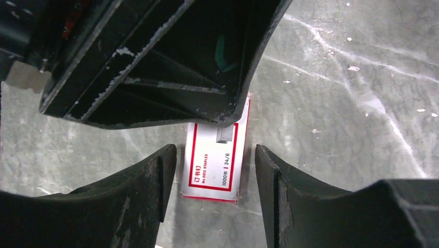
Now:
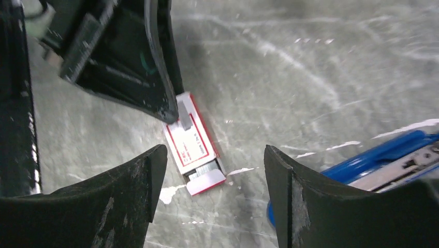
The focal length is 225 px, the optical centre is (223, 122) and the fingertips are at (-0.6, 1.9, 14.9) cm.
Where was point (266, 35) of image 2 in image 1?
[379, 86]
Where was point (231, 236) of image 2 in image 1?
out of view
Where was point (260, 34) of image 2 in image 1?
[371, 82]
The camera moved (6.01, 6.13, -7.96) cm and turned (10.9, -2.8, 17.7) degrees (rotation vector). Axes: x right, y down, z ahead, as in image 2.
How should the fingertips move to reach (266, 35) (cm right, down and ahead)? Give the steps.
Same point in image 1: (379, 86)
Lens distortion: small
Without the rotation = (379, 86) rotated by (-10.9, 2.8, -17.7) degrees = (378, 81)
Disparity in x = 378 - 266 = 112 px
Pixels from centre = 378 - 223 = 155 px
Depth = (focal length * move right - pixels from centre * move ahead) / disparity = (225 * 6.01 - 155 * (-7.96)) / 112 = (1352.25 - (-1233.8)) / 112 = 2586.05 / 112 = 23.1 cm
Right of the camera = (x - centre x) * depth / focal length = (266 - 223) * 23.1 / 225 = 4.4 cm
Down from the camera = (y - centre y) * depth / focal length = (35 - 122) * 23.1 / 225 = -8.9 cm
From the fingertips = (right, down, depth) - fingertips = (4.4, -8.9, 23.1) - (-0.6, 1.9, 14.9) = (5.0, -10.8, 8.2) cm
Between the fingers? no
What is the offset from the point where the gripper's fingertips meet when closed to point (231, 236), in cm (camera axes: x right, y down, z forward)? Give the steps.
Same point in image 1: out of view, so can't triangulate
Estimated depth: about 20.5 cm
Right of the camera = (x - centre x) * depth / focal length = (231 - 223) * 20.5 / 225 = 0.7 cm
Down from the camera = (y - centre y) * depth / focal length = (236 - 122) * 20.5 / 225 = 10.4 cm
From the fingertips = (right, down, depth) - fingertips = (0.7, 10.4, 20.5) - (-0.6, 1.9, 14.9) = (1.3, 8.5, 5.6) cm
Between the fingers? no
